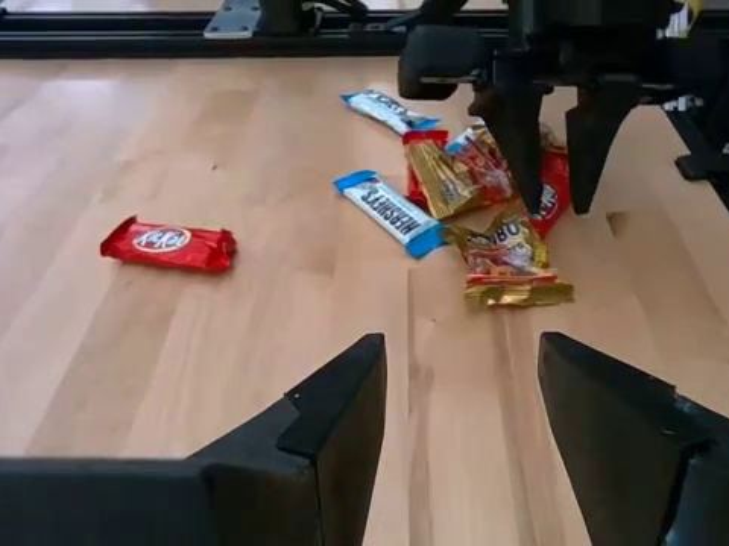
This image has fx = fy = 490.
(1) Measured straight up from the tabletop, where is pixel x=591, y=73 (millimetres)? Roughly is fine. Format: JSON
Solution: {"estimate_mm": 100}
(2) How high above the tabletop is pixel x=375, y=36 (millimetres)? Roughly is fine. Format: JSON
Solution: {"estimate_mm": 19}
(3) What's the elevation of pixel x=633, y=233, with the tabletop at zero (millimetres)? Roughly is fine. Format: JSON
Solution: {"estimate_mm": 0}
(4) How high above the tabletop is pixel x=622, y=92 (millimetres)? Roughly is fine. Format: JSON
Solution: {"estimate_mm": 93}
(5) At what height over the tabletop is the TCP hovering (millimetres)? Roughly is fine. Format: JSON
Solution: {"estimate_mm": 139}
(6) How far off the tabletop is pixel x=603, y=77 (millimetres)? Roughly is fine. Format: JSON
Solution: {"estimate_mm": 98}
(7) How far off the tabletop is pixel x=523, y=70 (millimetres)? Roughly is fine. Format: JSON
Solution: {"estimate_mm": 105}
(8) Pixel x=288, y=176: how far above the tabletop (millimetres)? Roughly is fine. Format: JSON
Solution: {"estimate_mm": 0}
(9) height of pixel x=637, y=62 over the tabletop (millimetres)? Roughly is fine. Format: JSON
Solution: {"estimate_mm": 104}
